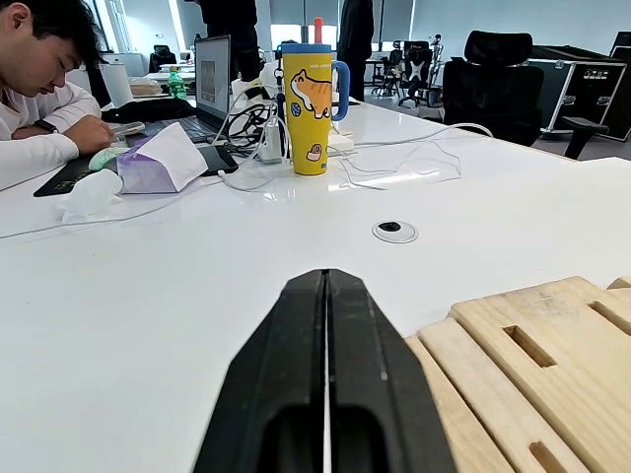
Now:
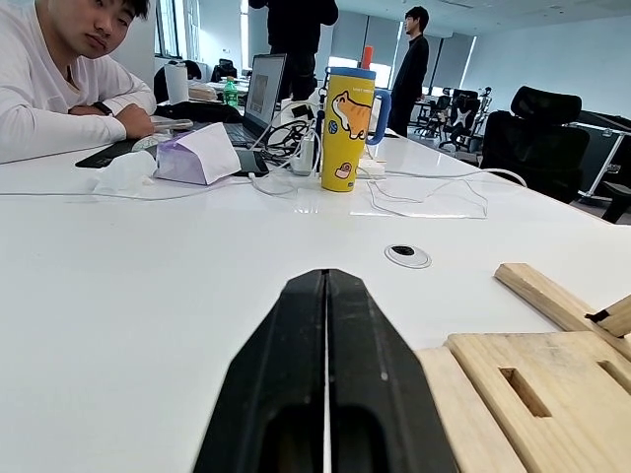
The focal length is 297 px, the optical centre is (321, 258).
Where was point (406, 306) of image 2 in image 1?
[404, 283]
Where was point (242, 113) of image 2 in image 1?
[193, 105]
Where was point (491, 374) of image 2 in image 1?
[496, 335]
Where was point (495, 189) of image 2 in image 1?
[464, 145]
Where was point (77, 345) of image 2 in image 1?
[96, 388]
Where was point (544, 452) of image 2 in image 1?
[556, 399]
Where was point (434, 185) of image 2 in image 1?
[405, 151]
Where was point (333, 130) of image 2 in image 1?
[297, 112]
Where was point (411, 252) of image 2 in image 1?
[397, 227]
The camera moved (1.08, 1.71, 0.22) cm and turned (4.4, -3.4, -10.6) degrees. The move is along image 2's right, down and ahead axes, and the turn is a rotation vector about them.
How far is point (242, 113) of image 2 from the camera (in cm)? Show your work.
In image 1: (193, 105)
Lens distortion: small
Without the rotation = (193, 105) rotated by (-4.4, 3.4, 10.6) degrees = (244, 118)
Shift in y = 118 - 113 = 5 px, too small to triangulate
Depth by eye ~ 123.4 cm
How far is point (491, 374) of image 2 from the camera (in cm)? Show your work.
In image 1: (496, 335)
Lens distortion: small
Without the rotation = (496, 335) rotated by (-4.4, 3.4, 10.6) degrees = (505, 398)
Shift in y = 398 - 374 = 24 px
Pixels from centre = 398 - 258 = 140 px
Depth = (focal length * move down - pixels from centre * move ahead) / shift = (297 * 1.71 - 140 * 0.22) / 24 = (507.87 - 30.8) / 24 = 477.07 / 24 = 19.9 cm
